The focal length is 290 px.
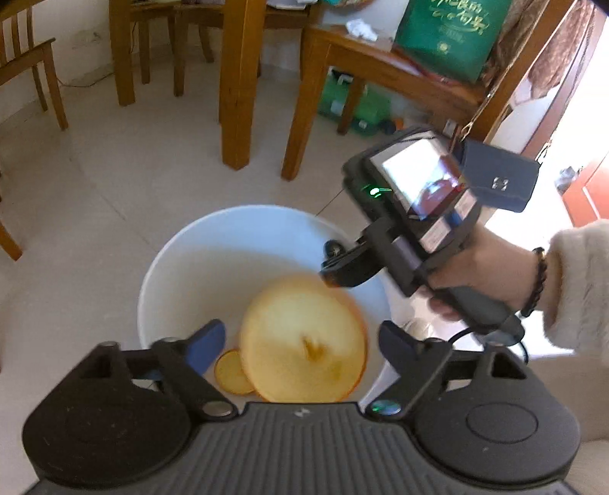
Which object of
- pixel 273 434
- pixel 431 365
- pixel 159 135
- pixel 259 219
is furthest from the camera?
pixel 159 135

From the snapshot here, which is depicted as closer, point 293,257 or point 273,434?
point 273,434

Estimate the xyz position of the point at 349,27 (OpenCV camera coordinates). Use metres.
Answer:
(0.079, -0.393, 0.388)

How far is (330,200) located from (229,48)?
0.45m

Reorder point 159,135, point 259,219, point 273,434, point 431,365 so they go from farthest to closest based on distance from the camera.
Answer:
point 159,135 → point 259,219 → point 431,365 → point 273,434

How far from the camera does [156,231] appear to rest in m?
0.55

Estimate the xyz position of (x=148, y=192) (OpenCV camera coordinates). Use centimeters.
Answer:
(-38.2, -13.8, 61.2)

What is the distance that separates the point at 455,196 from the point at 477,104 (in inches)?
13.49

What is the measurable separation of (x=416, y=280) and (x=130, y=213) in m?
0.63

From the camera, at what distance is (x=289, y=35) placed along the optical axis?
1058 mm

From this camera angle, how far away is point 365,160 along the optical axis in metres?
0.15

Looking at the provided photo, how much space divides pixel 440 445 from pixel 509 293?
0.540 feet

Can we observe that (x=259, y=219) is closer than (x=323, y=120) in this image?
Yes

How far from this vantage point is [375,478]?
37 mm

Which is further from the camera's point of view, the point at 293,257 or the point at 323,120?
the point at 323,120

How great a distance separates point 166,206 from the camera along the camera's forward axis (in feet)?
1.96

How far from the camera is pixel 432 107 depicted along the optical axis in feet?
1.32

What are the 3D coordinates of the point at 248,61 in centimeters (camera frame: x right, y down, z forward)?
(-11.8, -39.2, 49.6)

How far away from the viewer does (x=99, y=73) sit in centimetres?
102.7

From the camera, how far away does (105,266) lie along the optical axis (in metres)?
0.48

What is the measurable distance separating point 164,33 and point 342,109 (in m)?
1.28

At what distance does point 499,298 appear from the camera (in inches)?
6.50

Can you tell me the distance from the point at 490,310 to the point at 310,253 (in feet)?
0.63
